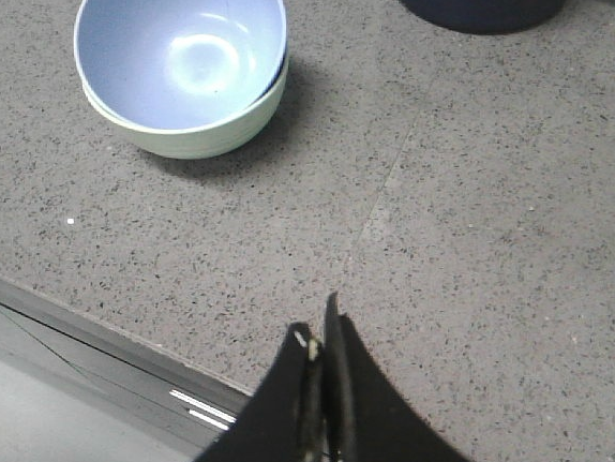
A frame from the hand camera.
Prompt: Is the point at [410, 118] farther from the camera than the point at [58, 441], or is it the other way around?
Response: the point at [58, 441]

Prompt: I need to know which of the point at [145, 203] and the point at [14, 85] is farther from the camera.
Response: the point at [14, 85]

Prompt: What's the distance to the point at [145, 347] from the camera position in m?
Response: approximately 0.304 m

